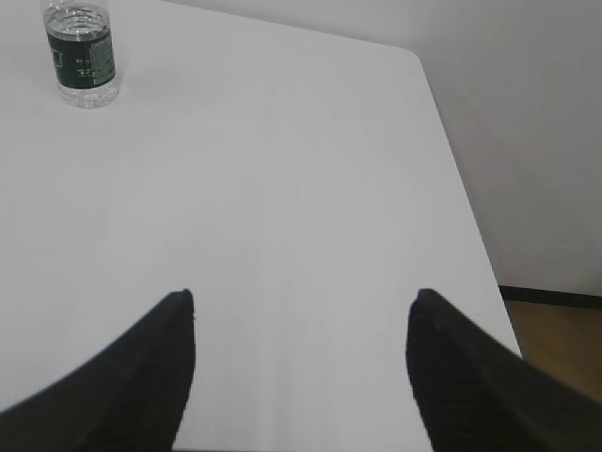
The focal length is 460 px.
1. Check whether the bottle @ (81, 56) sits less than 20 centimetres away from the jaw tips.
no
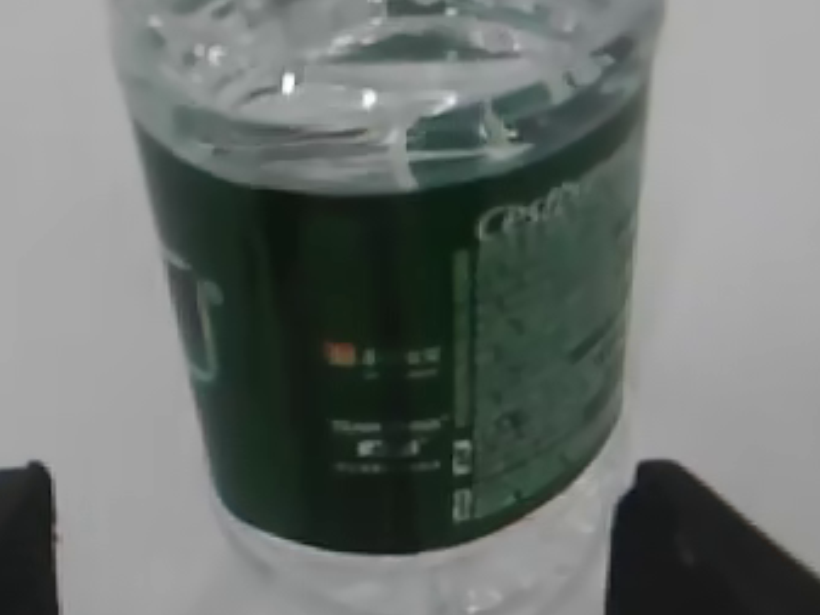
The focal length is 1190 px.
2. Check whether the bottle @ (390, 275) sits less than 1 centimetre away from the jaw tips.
no
